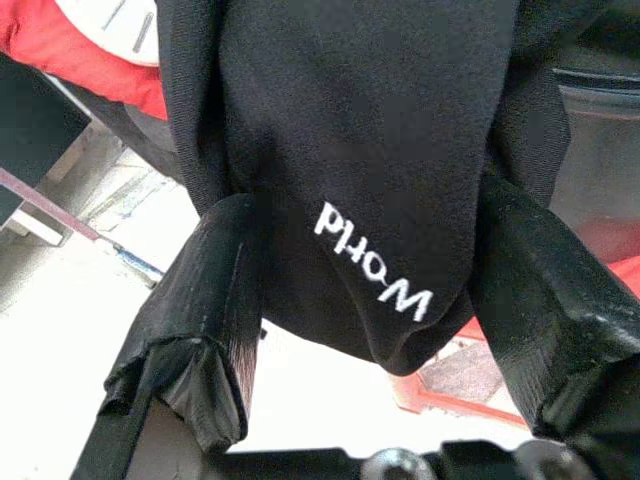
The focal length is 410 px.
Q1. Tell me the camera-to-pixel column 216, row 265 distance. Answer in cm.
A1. Approximately 6.7 cm.

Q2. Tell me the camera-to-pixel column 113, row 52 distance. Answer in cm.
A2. Approximately 69.8 cm.

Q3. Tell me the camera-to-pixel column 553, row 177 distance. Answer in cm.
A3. Approximately 9.7 cm.

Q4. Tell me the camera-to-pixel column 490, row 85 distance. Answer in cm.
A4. Approximately 6.3 cm.

